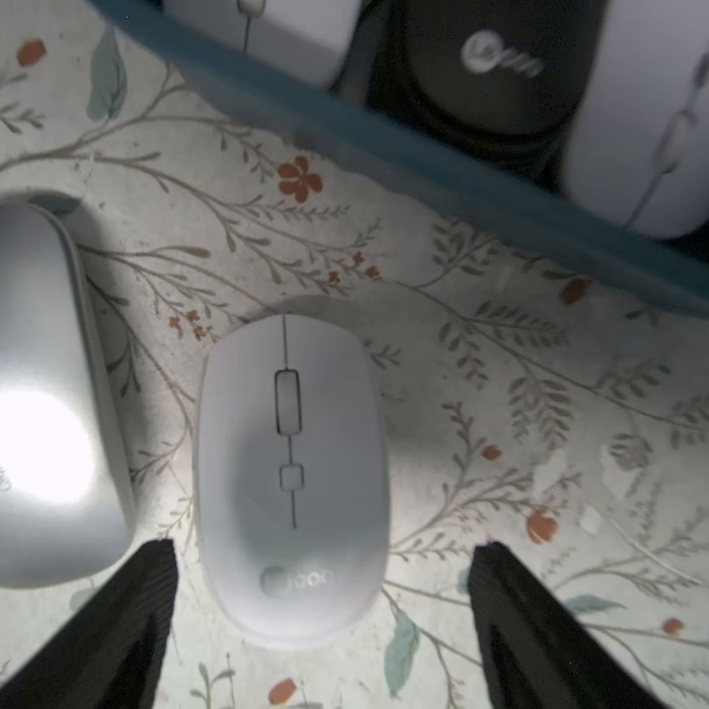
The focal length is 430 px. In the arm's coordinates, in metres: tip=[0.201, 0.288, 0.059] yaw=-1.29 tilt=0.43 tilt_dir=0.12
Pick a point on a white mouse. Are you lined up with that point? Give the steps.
White mouse: at (290, 431)
Going straight down, the gripper lands at: (327, 514)
Gap right in the image ≈ -0.010 m
Gap up in the image ≈ 0.020 m
Image right, in the arm's axes = (cos(yaw), sin(yaw)) = (cos(-1.29), sin(-1.29)) = (0.277, -0.961)
Image up, in the arm's axes = (-sin(yaw), cos(yaw)) = (0.961, 0.277)
Move = gap right × image right + gap up × image up = -0.010 × (0.277, -0.961) + 0.020 × (0.961, 0.277) = (0.016, 0.015) m
Target = tip + move = (0.201, 0.288) + (0.016, 0.015) = (0.217, 0.303) m
Length of the move = √(0.016² + 0.015²) = 0.022 m
Lined up (within 0.02 m)? 0.022 ≥ 0.02, so no
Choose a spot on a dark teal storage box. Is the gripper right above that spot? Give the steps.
Dark teal storage box: at (686, 280)
Going straight down, the gripper lands at: (327, 514)
Gap right in the image ≈ 0.067 m
Gap up in the image ≈ 0.059 m
Image right, in the arm's axes = (cos(yaw), sin(yaw)) = (cos(-1.29), sin(-1.29)) = (0.277, -0.961)
Image up, in the arm's axes = (-sin(yaw), cos(yaw)) = (0.961, 0.277)
Move = gap right × image right + gap up × image up = 0.067 × (0.277, -0.961) + 0.059 × (0.961, 0.277) = (0.075, -0.048) m
Target = tip + move = (0.201, 0.288) + (0.075, -0.048) = (0.276, 0.240) m
Length of the move = √(0.075² + (-0.048)²) = 0.089 m
Lined up (within 0.02 m)? 0.089 ≥ 0.02, so no
